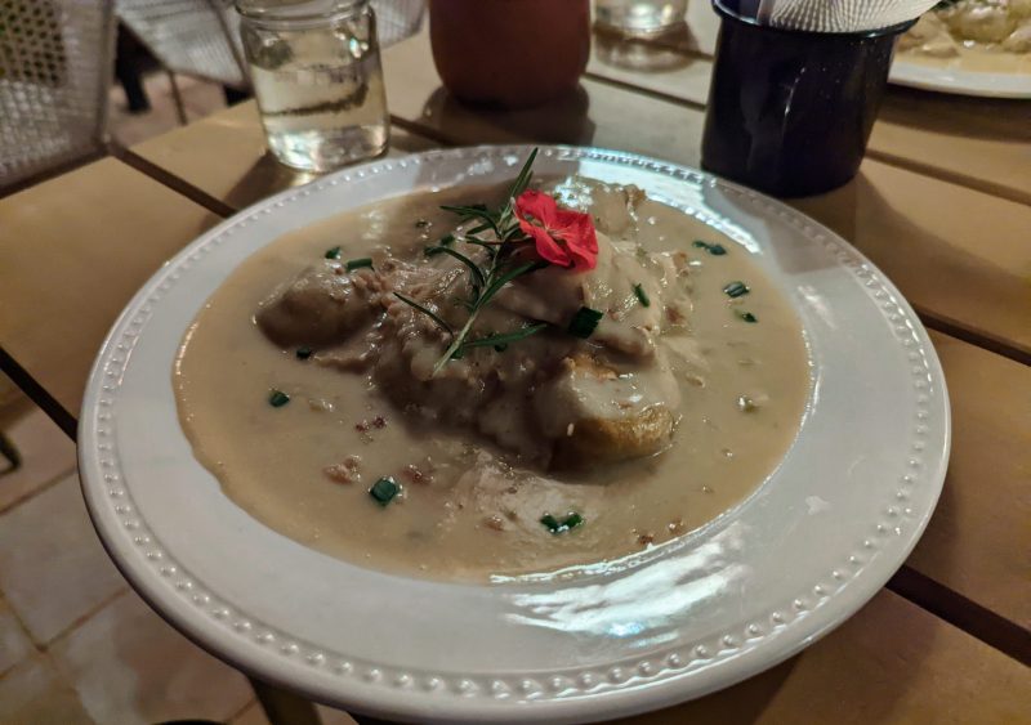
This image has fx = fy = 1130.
Judging from the image, the red flower is about 32 mm long.
The estimated depth of the red flower from the camera is 360 mm.
Seen from the camera, the green herb garnish at (494, 263) lies at a depth of 358 mm.
A grasp on the green herb garnish at (494, 263) requires a jaw opening of about 36 mm.
